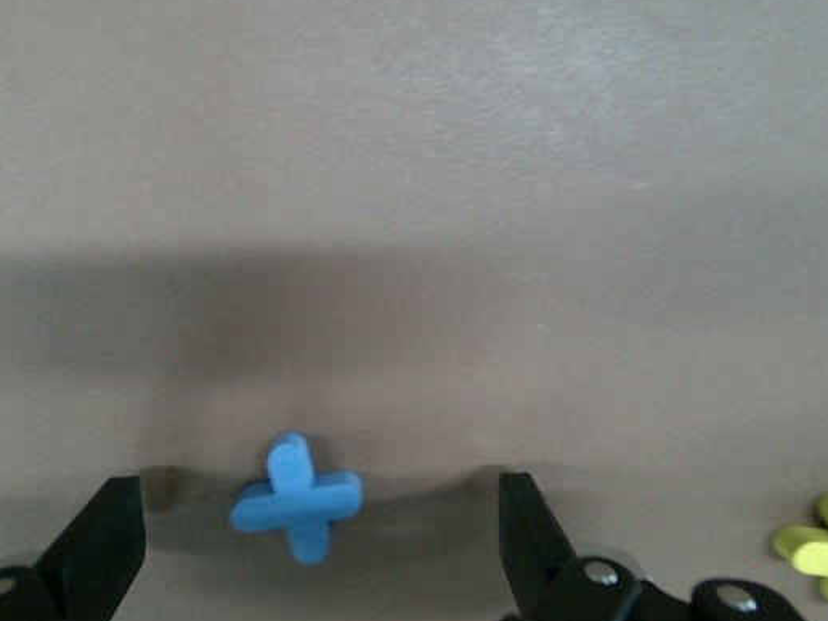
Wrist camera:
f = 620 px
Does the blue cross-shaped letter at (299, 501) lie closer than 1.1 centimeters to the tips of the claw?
no
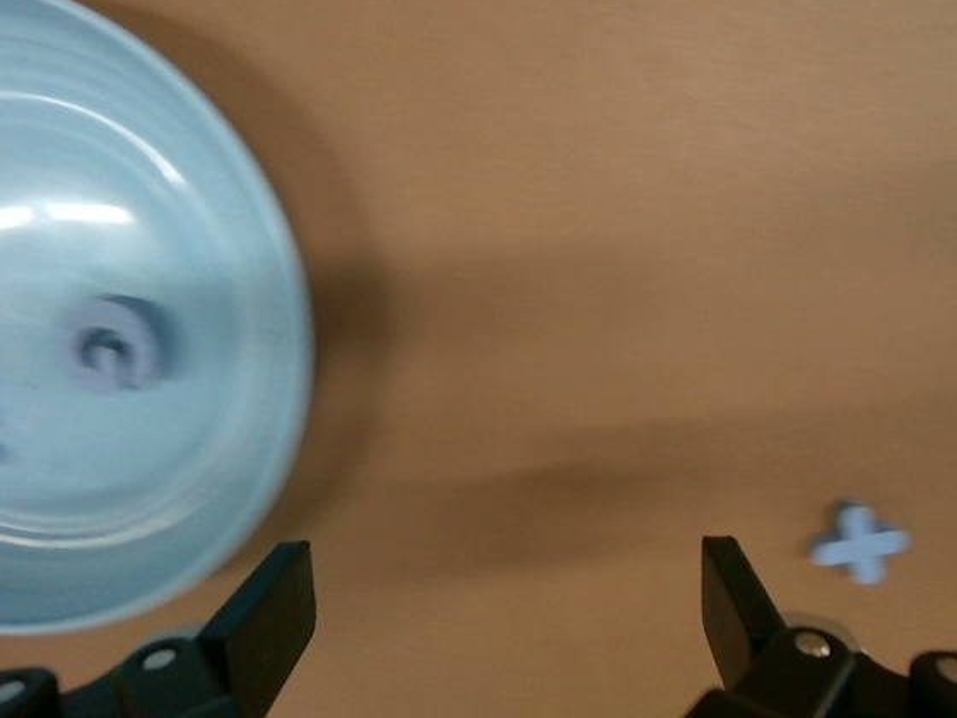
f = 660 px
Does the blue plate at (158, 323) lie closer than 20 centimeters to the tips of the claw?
yes
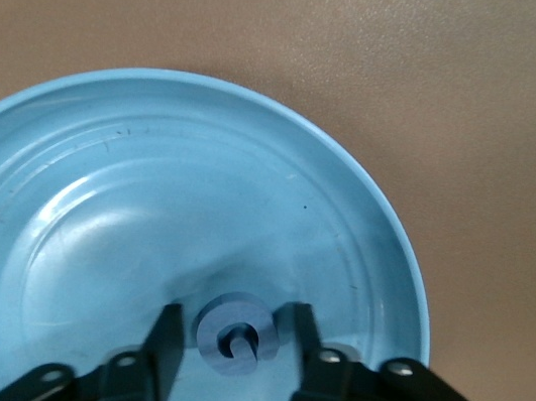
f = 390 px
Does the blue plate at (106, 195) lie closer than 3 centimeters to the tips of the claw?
no
